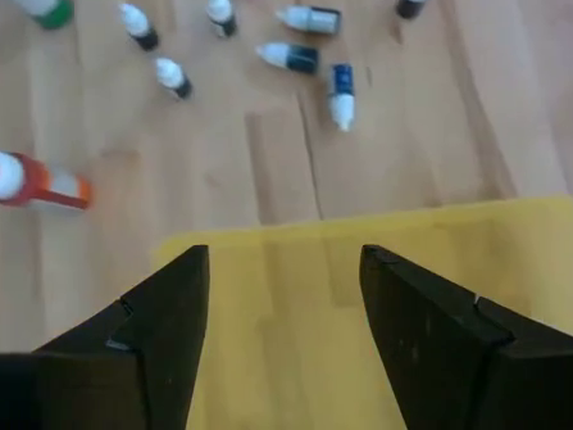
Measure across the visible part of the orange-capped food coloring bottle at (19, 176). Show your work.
Actual size ≈ 3.3 cm
Edges: (15, 206), (22, 154)
Size in pixels = √((22 − 15)² + (206 − 154)²) = 52 px
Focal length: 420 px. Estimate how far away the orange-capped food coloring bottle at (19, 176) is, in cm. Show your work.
Distance from the camera = focal length × actual size / size in pixels = 420 × 3.3 / 52 = 26.7 cm
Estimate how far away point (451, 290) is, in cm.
8.0
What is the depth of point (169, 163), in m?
0.330
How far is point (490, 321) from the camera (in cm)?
6.8
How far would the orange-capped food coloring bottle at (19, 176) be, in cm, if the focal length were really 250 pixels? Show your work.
Distance from the camera = focal length × actual size / size in pixels = 250 × 3.3 / 52 = 15.9 cm
